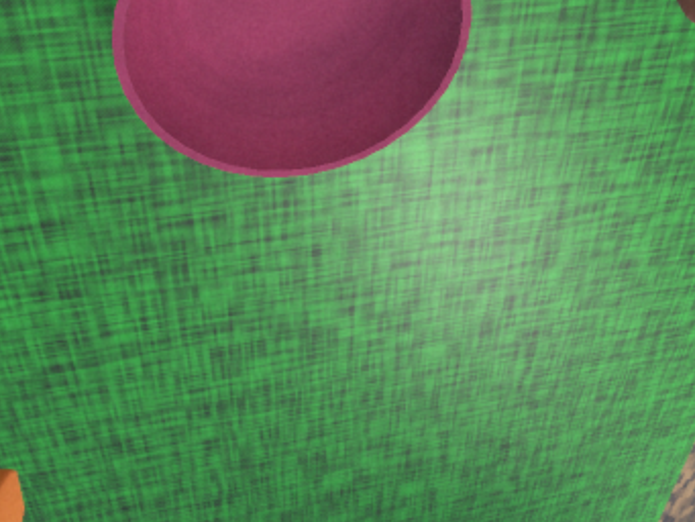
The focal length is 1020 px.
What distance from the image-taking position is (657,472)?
63.6 centimetres

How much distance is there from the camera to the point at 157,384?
17.92 inches

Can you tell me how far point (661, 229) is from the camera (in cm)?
46.0

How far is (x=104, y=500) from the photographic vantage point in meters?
0.509

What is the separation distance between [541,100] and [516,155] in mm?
28

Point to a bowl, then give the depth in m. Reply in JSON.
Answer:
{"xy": [290, 23], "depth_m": 0.332}

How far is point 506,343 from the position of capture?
0.496m

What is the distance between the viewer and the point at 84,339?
424 millimetres

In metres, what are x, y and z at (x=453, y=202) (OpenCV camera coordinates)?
(0.043, -0.024, 0.415)

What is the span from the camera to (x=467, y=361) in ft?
1.637

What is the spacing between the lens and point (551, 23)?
36.0 centimetres

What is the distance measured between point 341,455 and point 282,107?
239 millimetres

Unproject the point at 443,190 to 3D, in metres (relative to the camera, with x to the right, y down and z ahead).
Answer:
(0.038, -0.028, 0.409)
